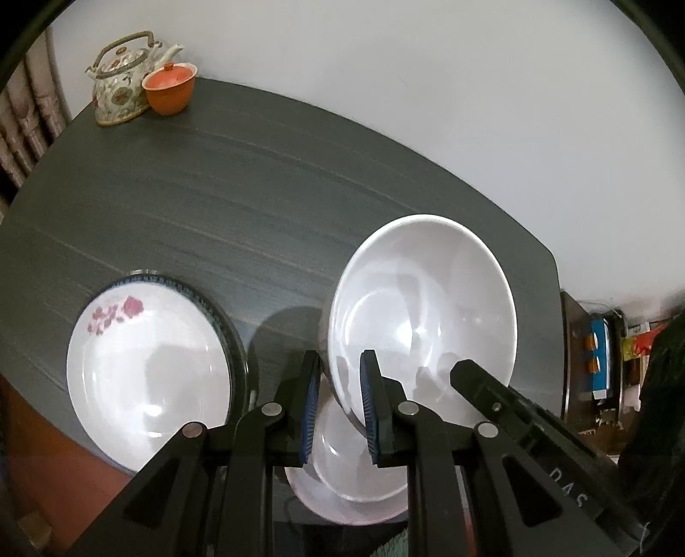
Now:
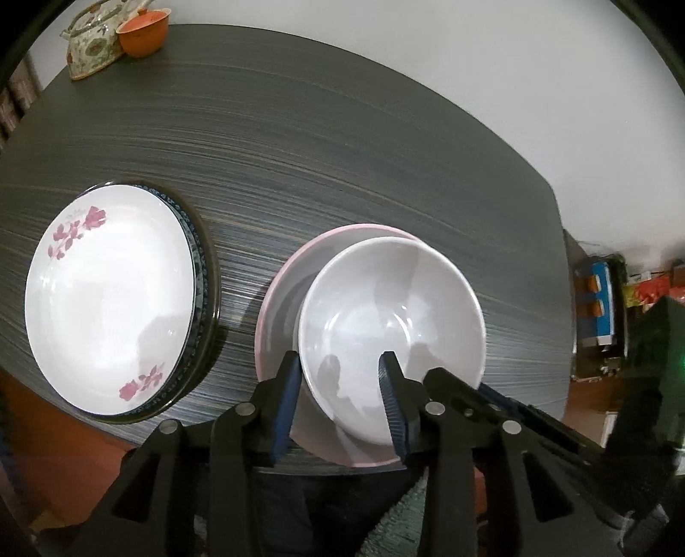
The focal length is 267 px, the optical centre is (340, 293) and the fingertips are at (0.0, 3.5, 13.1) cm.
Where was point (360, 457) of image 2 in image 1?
[351, 515]
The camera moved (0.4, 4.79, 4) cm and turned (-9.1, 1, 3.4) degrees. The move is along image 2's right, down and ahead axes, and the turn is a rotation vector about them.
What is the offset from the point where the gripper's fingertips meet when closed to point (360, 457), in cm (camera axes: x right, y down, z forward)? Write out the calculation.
Same point in image 1: (351, 515)
Lens distortion: too large to triangulate
Depth by eye ≈ 13.3 cm
Right of the camera ≈ 1.2 cm
Down from the camera ≈ 9.5 cm
Offset = (right, down, depth) - fingertips = (1.2, 9.5, 13.3) - (0.0, 3.5, 13.1) = (1.2, 6.0, 0.2) cm
Between the fingers? no
